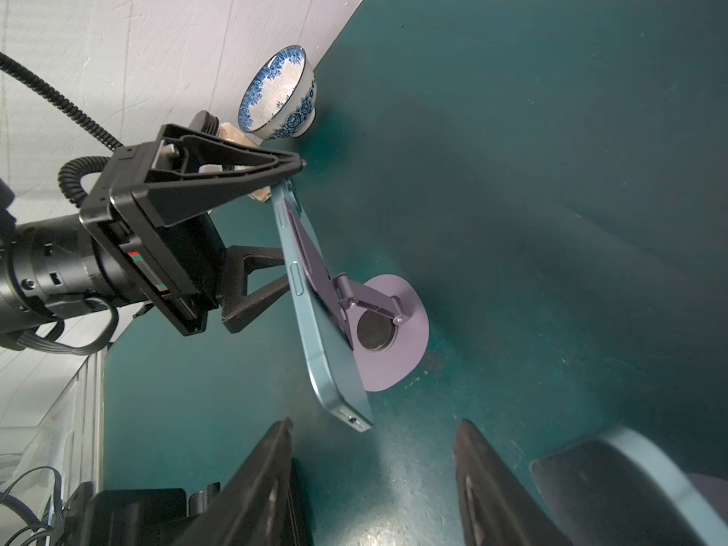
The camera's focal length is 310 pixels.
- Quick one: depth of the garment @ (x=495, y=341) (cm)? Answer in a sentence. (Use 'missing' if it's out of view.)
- missing
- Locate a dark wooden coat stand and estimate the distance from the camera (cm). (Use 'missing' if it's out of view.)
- missing
- Depth reading at the point at (x=225, y=152) (cm)? Tell me briefly.
- Approximately 18.2 cm.
- Point to a stand, then give the depth in cm. (Use 'missing' if it's out of view.)
- (x=411, y=350), 22.8 cm
- Where in the image can you see a phone? (Use 'missing' if it's out of view.)
- (x=328, y=350)
